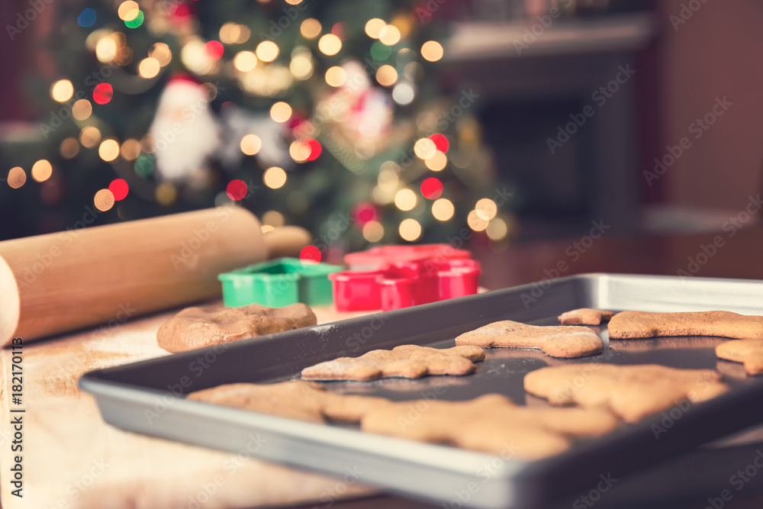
Is the green cookie cutter at (278,284) farther from the camera than the baked cookie on tray at (623,387), or is it the other way around?
A. the green cookie cutter
B. the baked cookie on tray
-> A. the green cookie cutter
What's the range from the camera to the red cookie cutter at (404,284)?
A. 77 centimeters
B. 130 centimeters
-> A. 77 centimeters
Could you estimate how far the gingerbread cookie at (488,426) is from the camera?
A. 50 centimeters
B. 35 centimeters
-> A. 50 centimeters
depth of the santa claus ornament at (184,129)
A. 145 centimeters
B. 299 centimeters
C. 70 centimeters
-> A. 145 centimeters
